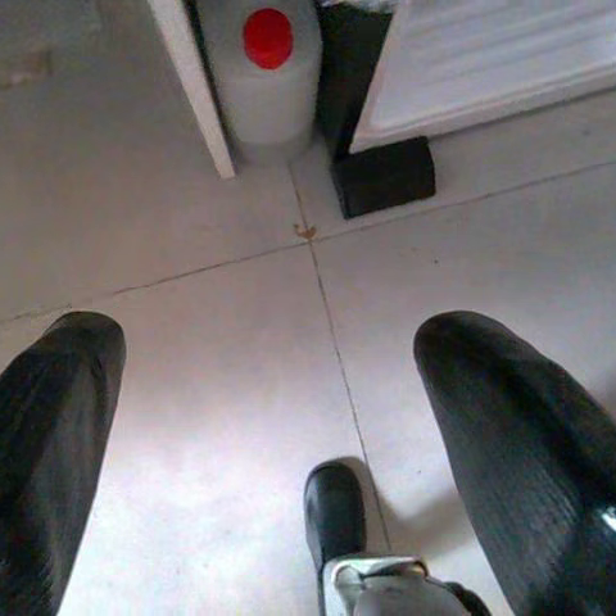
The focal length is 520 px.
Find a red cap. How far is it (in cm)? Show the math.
Pixel: (268, 32)
Opposite edges: (243, 41), (292, 36)
Size in pixels = √((292 − 243)² + (41 − 36)²) = 49 px
True size ≈ 4.1 cm
Distance = focal length × true size ÷ size in pixels = 520 × 4.1 ÷ 49 = 43.5 cm
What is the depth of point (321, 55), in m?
0.459
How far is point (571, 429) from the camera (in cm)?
6.3
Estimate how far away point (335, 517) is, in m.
0.562
